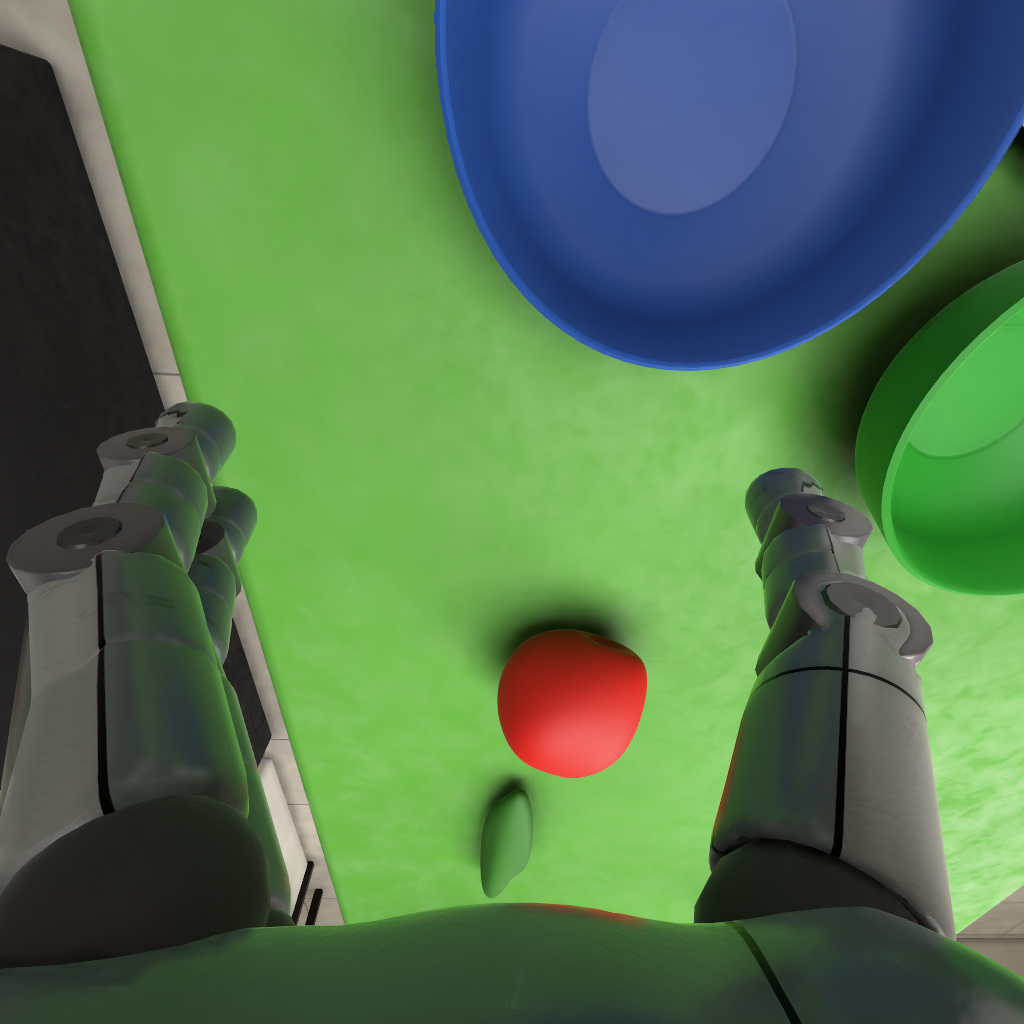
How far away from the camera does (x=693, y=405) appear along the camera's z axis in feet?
1.02

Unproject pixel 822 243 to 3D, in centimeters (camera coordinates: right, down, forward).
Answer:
(15.1, -13.1, 23.6)

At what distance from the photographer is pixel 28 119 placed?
77.2 centimetres

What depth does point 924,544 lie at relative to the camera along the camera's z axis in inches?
12.13

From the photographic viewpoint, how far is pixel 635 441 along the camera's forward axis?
1.057ft

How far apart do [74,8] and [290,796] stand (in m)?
2.37

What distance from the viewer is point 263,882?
0.133 ft

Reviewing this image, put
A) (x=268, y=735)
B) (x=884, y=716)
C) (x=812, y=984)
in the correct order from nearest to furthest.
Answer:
(x=812, y=984), (x=884, y=716), (x=268, y=735)

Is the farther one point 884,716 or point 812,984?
point 884,716

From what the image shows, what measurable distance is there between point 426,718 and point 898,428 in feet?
1.42

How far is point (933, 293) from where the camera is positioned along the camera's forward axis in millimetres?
277

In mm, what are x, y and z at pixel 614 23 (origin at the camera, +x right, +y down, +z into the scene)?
(45, -213, 211)

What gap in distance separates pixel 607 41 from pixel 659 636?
0.39m

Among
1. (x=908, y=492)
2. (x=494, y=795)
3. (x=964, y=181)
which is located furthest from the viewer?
(x=494, y=795)

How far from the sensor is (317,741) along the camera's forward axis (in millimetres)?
488

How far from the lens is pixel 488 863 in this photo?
55.1 cm

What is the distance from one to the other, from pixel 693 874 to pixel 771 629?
762mm

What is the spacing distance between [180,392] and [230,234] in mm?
1053

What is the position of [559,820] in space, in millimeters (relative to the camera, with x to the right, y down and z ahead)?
(57, 367, 576)

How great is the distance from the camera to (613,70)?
0.719ft

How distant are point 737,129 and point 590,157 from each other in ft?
0.23

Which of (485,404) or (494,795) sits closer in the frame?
(485,404)

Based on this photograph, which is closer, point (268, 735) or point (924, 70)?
point (924, 70)
